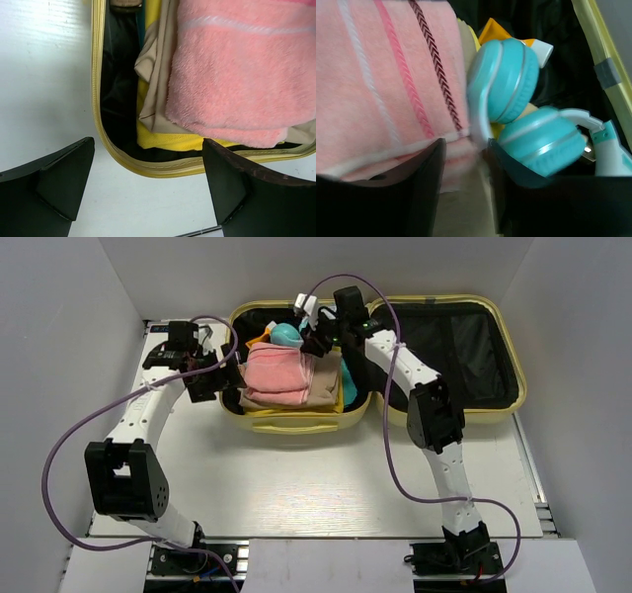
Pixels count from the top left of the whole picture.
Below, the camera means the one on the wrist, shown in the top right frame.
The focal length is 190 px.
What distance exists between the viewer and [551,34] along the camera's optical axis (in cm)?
27.0

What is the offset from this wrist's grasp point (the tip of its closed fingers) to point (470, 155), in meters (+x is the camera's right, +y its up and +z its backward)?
(0.003, -0.012, -0.010)

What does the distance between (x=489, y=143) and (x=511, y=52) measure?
85mm

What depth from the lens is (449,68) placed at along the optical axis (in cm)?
16.8

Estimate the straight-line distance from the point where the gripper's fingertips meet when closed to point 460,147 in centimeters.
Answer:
1.0

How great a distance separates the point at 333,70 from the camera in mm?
143

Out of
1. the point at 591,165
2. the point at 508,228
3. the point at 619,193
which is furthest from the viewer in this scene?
the point at 591,165

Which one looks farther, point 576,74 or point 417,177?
point 576,74

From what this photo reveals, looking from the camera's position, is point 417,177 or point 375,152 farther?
point 375,152

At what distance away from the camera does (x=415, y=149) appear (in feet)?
0.47

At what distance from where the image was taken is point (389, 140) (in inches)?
5.49

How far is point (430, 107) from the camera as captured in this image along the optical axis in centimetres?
15.3

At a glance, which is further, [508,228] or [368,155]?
[368,155]

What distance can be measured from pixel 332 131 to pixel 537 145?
0.504 feet

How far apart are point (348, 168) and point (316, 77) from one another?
2.77 inches

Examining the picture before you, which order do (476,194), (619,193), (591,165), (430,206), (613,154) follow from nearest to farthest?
(619,193) → (430,206) → (476,194) → (613,154) → (591,165)

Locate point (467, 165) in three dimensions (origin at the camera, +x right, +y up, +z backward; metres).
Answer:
(-0.006, -0.036, -0.159)

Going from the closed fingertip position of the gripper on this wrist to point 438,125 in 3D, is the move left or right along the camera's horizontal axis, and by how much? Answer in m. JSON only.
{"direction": "left", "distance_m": 0.022}

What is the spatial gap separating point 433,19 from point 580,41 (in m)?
0.18

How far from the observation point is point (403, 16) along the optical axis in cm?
16.8

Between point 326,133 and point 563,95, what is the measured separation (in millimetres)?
284

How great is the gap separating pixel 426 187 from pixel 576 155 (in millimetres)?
137

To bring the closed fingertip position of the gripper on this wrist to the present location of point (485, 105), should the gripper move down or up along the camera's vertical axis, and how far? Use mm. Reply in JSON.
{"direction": "up", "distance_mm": 31}

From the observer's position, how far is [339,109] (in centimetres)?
13.9

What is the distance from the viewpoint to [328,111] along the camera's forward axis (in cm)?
13.6

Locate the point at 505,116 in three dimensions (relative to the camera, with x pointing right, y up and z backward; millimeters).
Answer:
(28, 5, -173)

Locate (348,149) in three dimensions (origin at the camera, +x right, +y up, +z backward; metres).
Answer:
(-0.086, -0.019, -0.131)
